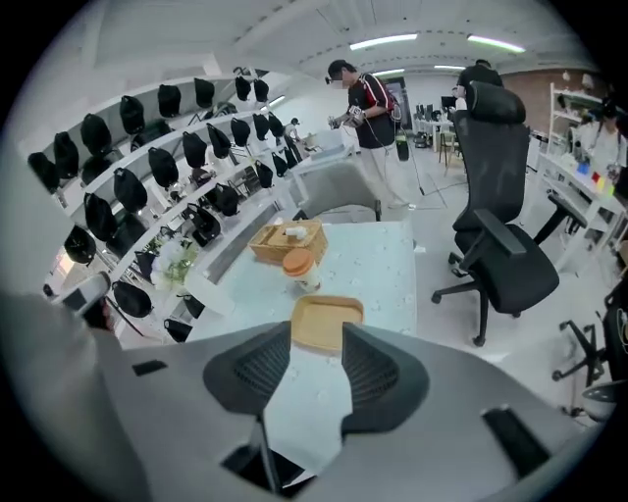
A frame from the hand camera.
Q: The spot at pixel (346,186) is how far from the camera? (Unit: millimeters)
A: 901 mm
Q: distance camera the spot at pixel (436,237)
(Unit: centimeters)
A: 116.6 cm
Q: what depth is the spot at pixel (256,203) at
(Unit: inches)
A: 56.5 in
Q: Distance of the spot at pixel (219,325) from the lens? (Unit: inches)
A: 17.6 in
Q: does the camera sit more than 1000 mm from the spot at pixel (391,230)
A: no
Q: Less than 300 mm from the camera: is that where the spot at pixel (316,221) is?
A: no
